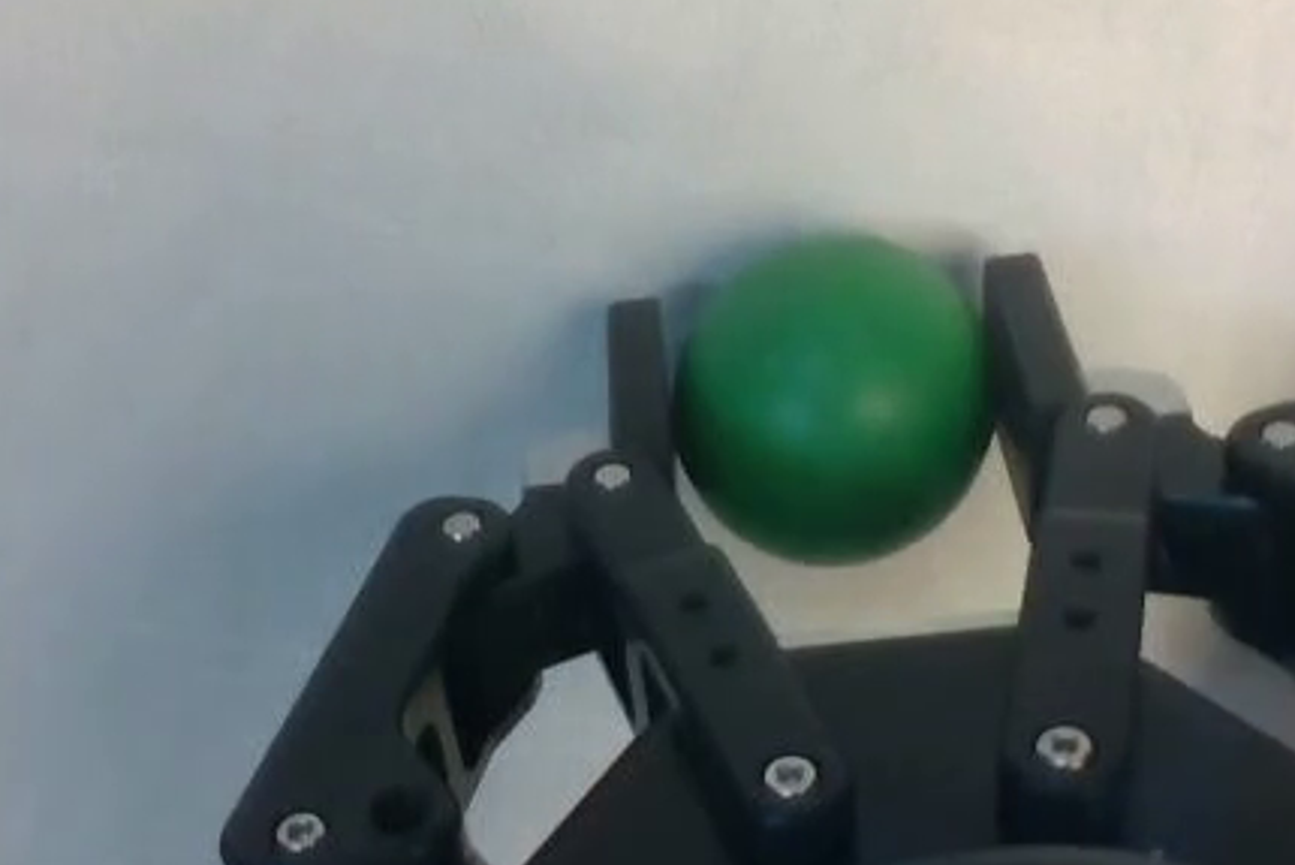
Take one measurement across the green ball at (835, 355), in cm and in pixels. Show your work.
Real size ≈ 4.4 cm
Opposite edges: (835, 233), (835, 562)
Apparent size = 562 - 233 = 329 px
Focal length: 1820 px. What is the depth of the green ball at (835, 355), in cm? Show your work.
Depth = focal length * real size / apparent size = 1820 * 4.4 / 329 = 24.3 cm
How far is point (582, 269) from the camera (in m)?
0.258
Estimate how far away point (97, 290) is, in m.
0.261
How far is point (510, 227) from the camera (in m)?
0.255
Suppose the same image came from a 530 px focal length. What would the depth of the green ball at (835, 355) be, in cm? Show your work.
Depth = focal length * real size / apparent size = 530 * 4.4 / 329 = 7.1 cm
